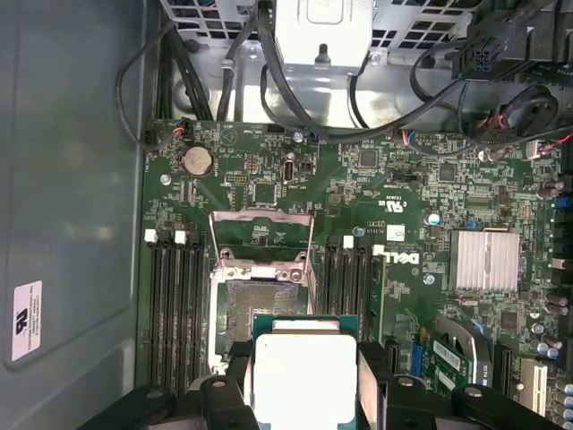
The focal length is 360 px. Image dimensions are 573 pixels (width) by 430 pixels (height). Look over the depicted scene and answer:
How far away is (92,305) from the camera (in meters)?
0.203

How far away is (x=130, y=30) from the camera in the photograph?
23.2 centimetres

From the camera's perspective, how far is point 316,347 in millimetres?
140

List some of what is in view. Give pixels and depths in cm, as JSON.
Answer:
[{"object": "open socket", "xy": [259, 303], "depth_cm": 25.7}, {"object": "green board", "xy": [377, 193], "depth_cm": 26.1}]

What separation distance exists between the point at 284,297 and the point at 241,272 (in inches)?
1.42

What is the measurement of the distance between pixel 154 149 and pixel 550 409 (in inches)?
13.59

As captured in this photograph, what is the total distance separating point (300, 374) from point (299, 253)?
0.126 m

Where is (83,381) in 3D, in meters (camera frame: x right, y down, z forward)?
(-0.114, 0.091, 0.197)

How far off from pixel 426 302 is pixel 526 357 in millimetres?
86

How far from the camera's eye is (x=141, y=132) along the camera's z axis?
0.828ft

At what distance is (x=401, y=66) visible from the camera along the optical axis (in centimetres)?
27.5

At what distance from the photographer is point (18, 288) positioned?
144mm

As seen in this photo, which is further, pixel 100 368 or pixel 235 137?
pixel 235 137

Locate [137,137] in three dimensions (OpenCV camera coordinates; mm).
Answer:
(-105, -58, 249)

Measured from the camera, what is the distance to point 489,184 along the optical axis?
261 mm

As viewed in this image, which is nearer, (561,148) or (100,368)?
(100,368)

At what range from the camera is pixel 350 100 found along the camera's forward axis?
266mm
